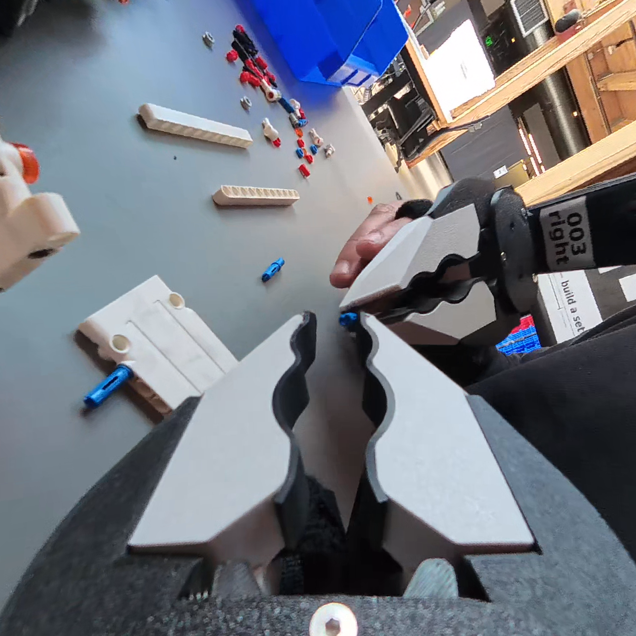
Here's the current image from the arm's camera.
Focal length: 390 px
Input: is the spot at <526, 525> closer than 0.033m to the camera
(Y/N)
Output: N
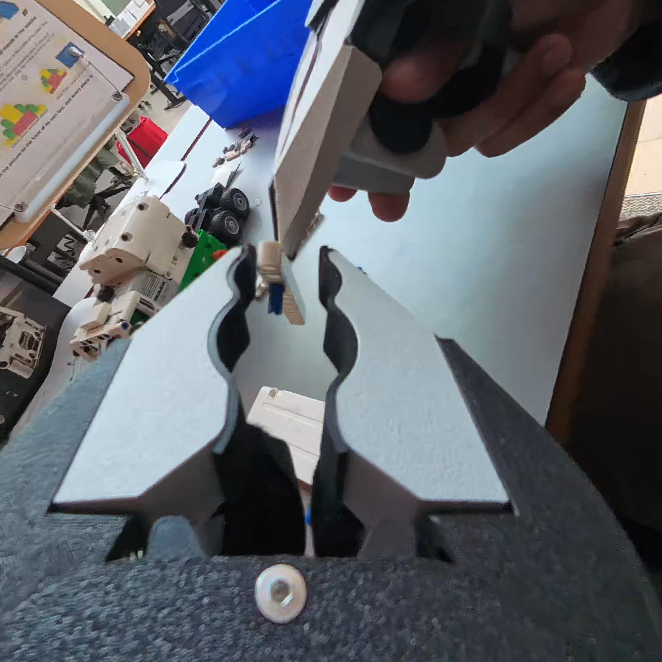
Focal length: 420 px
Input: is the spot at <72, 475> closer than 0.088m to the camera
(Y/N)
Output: Y
